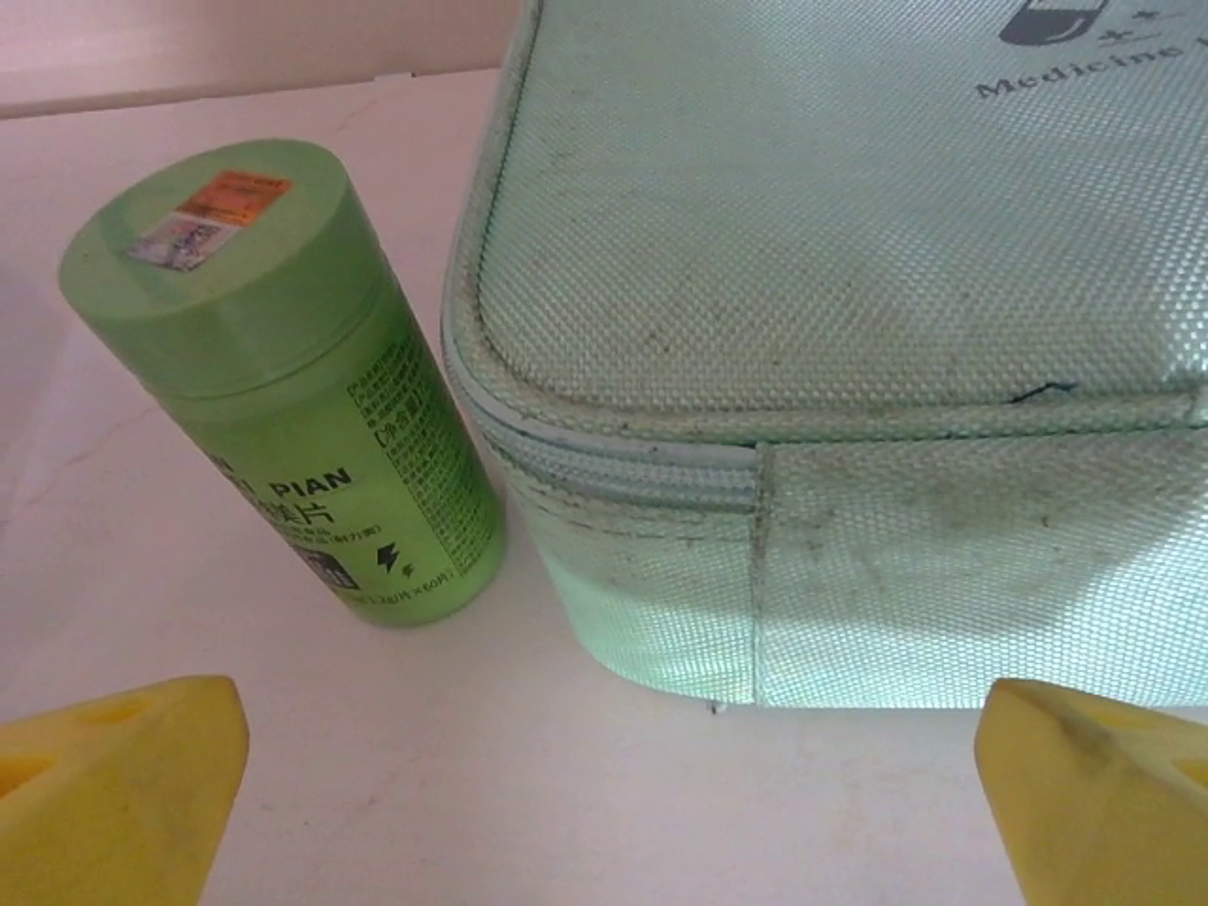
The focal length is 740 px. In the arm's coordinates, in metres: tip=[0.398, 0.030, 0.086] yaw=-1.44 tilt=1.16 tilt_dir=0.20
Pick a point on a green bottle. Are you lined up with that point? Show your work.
Green bottle: at (284, 378)
Spot straight below the gripper: (664, 845)
Offset right in the picture ≈ -0.052 m
Offset up in the picture ≈ 0.053 m
Picture right, in the arm's axes = (cos(yaw), sin(yaw)) = (cos(-1.44), sin(-1.44)) = (0.130, -0.991)
Picture up, in the arm's axes = (-sin(yaw), cos(yaw)) = (0.991, 0.130)
Move = offset right * picture right + offset up * picture up = -0.052 * (0.130, -0.991) + 0.053 * (0.991, 0.130) = (0.046, 0.058) m
Target = tip + move = (0.398, 0.030) + (0.046, 0.058) = (0.444, 0.088) m
Distance to move = sqrt(0.046^2 + 0.058^2) = 0.074 m
Lined up (within 0.02 m)? 0.074 >= 0.02, so no
